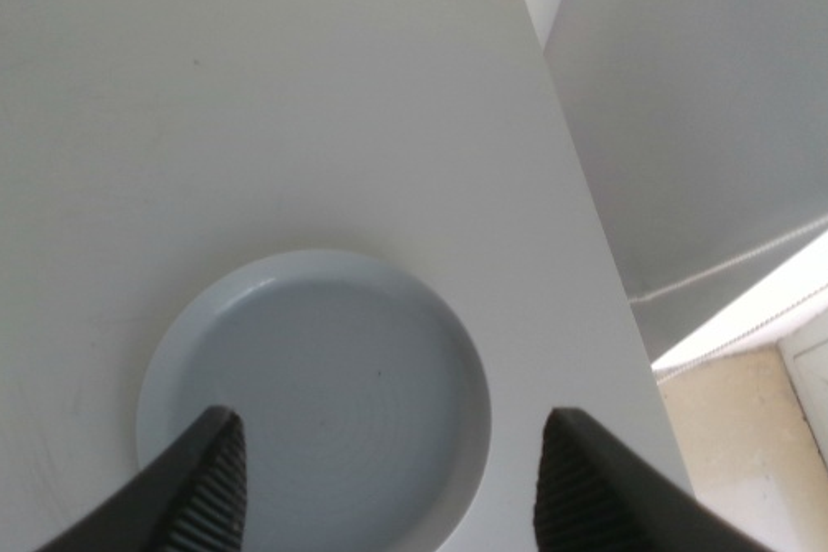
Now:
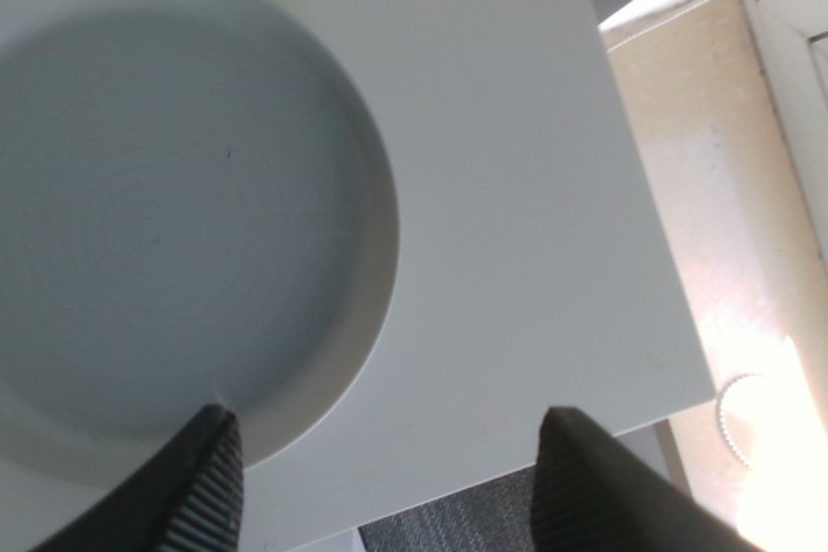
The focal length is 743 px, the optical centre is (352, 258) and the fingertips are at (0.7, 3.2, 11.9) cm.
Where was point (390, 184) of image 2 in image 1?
[486, 400]
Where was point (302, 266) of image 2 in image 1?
[419, 452]
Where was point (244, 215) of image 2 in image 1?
[383, 414]
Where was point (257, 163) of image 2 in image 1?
[397, 382]
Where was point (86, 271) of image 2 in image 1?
[273, 437]
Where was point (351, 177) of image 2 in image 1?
[460, 396]
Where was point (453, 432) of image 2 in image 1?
out of view
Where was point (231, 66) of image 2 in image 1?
[388, 319]
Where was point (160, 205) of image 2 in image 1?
[328, 401]
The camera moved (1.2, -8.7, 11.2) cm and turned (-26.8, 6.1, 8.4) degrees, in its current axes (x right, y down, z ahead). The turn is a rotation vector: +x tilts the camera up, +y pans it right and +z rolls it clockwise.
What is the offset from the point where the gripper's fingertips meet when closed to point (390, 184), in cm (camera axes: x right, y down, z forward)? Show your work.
Same point in image 1: (486, 400)
Lens distortion: small
Corrected for the turn = (486, 400) rotated by (26.8, -6.1, -8.4) degrees = (400, 31)
Shift in y = 31 - 184 = -153 px
Pixels from centre = 31 - 258 = -227 px
Depth = (focal length · move down - pixels from centre · move ahead) / shift = (743 · (-8.7) - (-227) · 11.2) / (-153) = (-6464.1 - (-2542.4)) / (-153) = -3921.7 / (-153) = 25.6 cm
Right of the camera = (x - centre x) · depth / focal length = (390 - 352) · 25.6 / 743 = 1.3 cm
Down from the camera = (y - centre y) · depth / focal length = (184 - 258) · 25.6 / 743 = -2.5 cm
From the fingertips = (right, down, depth) - fingertips = (1.3, -2.5, 25.6) - (0.7, 3.2, 11.9) = (0.6, -5.7, 13.7) cm
Would the fingertips close on that exact spot? no
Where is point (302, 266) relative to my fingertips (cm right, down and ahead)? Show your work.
Same point in image 1: (419, 452)
Lens distortion: small
Corrected for the turn = (419, 452) rotated by (26.8, -6.1, -8.4) degrees = (340, 93)
Shift in y = 93 - 266 = -173 px
Pixels from centre = 93 - 258 = -165 px
Depth = (focal length · move down - pixels from centre · move ahead) / shift = (743 · (-8.7) - (-165) · 11.2) / (-173) = (-6464.1 - (-1848)) / (-173) = -4616.1 / (-173) = 26.7 cm
Right of the camera = (x - centre x) · depth / focal length = (302 - 352) · 26.7 / 743 = -1.8 cm
Down from the camera = (y - centre y) · depth / focal length = (266 - 258) · 26.7 / 743 = 0.3 cm
From the fingertips = (right, down, depth) - fingertips = (-1.8, 0.3, 26.7) - (0.7, 3.2, 11.9) = (-2.5, -2.9, 14.8) cm
Would the fingertips close on that exact spot? no
